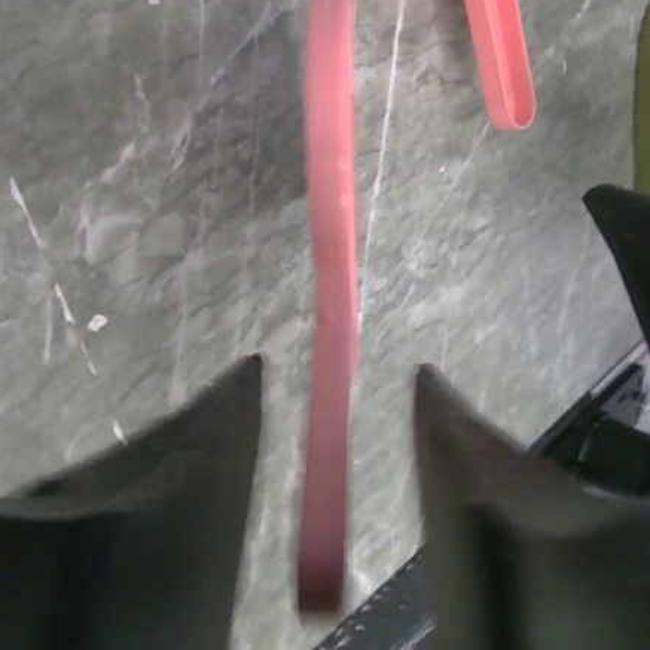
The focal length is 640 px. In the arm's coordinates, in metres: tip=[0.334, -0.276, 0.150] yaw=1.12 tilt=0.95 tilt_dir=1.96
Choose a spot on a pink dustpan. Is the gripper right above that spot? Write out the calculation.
Pink dustpan: pixel (494, 2)
Going straight down, the gripper lands at: (107, 278)
Gap right in the image: about 0.181 m
Gap up in the image: about 0.119 m
Image right, in the arm's axes = (cos(yaw), sin(yaw)) = (cos(1.12), sin(1.12)) = (0.436, 0.900)
Image up, in the arm's axes = (-sin(yaw), cos(yaw)) = (-0.900, 0.436)
Move = gap right * image right + gap up * image up = 0.181 * (0.436, 0.900) + 0.119 * (-0.900, 0.436) = (-0.028, 0.215) m
Goal = tip + move = (0.334, -0.276) + (-0.028, 0.215) = (0.306, -0.061) m
Distance to move = sqrt((-0.028)^2 + 0.215^2) = 0.217 m
Lined up (within 0.02 m)? 0.217 >= 0.02, so no
